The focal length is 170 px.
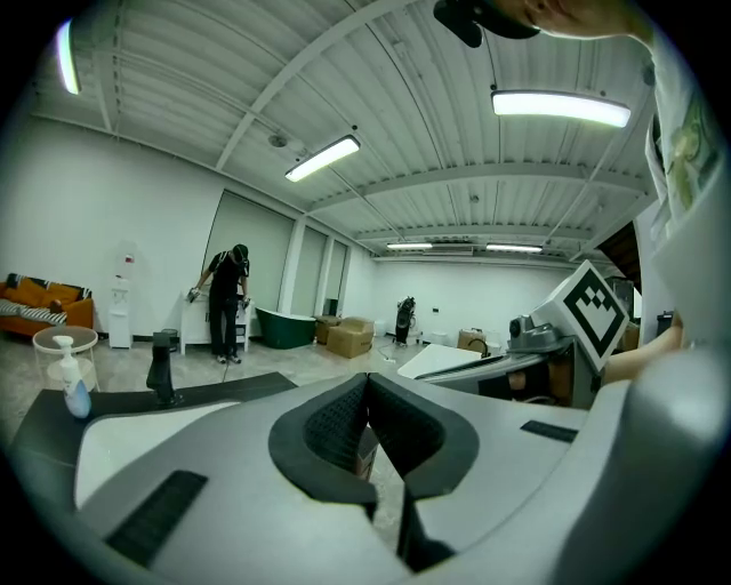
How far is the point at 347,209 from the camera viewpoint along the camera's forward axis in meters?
3.524

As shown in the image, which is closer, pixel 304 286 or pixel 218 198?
pixel 218 198

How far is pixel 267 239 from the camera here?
10.364 ft

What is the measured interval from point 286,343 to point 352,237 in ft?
10.631

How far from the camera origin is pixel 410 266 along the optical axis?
517.5 cm

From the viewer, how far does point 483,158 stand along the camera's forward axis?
1565mm

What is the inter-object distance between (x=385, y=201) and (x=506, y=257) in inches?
143.68

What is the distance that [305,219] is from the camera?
3689 mm

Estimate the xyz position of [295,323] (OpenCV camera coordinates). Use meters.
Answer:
(-1.272, 0.594, 2.981)

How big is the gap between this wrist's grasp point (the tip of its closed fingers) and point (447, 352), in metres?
2.375

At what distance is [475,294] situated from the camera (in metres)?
4.267

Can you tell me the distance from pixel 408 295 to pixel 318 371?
3586 millimetres

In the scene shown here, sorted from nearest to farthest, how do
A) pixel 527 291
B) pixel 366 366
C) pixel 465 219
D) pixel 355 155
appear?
pixel 355 155 → pixel 366 366 → pixel 465 219 → pixel 527 291

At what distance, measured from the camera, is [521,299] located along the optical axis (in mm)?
3677

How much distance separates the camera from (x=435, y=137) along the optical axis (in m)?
1.477

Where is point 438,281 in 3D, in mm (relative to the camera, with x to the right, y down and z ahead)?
(2088, -277, 4756)

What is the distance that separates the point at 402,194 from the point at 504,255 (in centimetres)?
344.7

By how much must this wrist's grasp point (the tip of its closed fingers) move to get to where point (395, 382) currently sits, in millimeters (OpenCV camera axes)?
(9, -1, -18)

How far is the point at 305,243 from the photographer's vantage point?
389.8cm

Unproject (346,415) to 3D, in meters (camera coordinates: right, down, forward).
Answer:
(-0.010, 0.066, 0.080)

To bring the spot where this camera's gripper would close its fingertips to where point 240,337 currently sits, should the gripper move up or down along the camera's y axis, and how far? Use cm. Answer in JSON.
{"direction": "down", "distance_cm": 67.3}

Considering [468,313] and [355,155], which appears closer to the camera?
[355,155]

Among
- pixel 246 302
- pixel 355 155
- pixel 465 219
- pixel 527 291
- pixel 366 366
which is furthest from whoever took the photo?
pixel 527 291

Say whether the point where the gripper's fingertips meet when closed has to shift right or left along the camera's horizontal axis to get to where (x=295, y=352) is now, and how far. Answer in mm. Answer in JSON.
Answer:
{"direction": "left", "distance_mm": 1233}

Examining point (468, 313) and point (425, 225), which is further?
point (468, 313)

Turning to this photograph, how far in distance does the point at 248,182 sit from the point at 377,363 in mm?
3951

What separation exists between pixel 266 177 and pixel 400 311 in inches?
159.47
